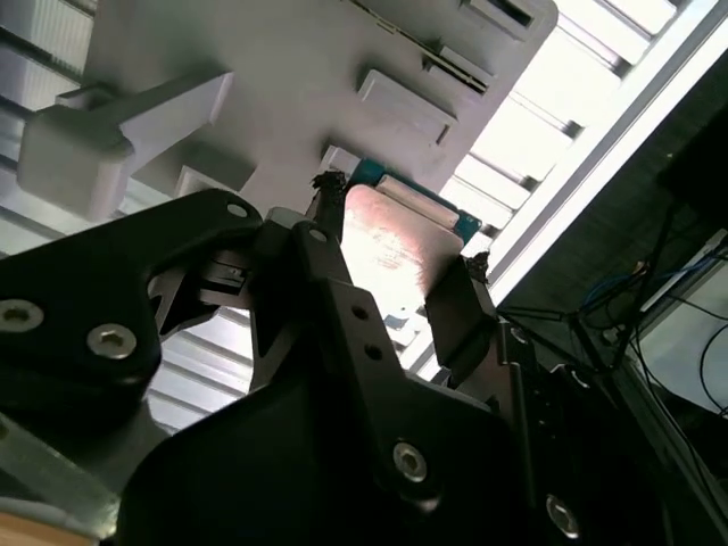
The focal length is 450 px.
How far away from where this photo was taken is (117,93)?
26.4 centimetres

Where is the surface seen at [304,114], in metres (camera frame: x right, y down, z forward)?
(-0.034, -0.092, 0.265)

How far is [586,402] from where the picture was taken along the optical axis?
10.2cm

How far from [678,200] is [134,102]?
1.290 metres

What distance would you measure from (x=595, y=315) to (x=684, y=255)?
0.259 m

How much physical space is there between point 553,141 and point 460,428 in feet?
0.798

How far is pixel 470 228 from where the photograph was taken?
5.73 inches

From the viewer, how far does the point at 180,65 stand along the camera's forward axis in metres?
0.255

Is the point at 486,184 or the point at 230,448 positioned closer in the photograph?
the point at 230,448

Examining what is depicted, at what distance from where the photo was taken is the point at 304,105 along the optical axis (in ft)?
0.862

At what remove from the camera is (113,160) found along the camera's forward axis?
142mm

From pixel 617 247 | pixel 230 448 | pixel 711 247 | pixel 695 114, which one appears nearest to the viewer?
pixel 230 448

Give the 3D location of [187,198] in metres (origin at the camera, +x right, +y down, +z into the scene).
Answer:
(-0.039, -0.016, 0.101)

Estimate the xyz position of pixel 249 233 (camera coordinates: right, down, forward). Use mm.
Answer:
(-26, -9, 105)

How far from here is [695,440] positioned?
156.3 cm

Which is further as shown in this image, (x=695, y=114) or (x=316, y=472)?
(x=695, y=114)

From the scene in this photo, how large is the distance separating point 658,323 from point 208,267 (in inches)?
53.37

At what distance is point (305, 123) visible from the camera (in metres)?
0.268

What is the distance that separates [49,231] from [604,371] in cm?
107.1

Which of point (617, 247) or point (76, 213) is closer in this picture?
point (76, 213)

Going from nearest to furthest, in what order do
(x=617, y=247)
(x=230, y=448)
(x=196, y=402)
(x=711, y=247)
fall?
(x=230, y=448)
(x=196, y=402)
(x=711, y=247)
(x=617, y=247)

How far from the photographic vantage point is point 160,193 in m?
0.304

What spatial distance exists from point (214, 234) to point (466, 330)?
73mm
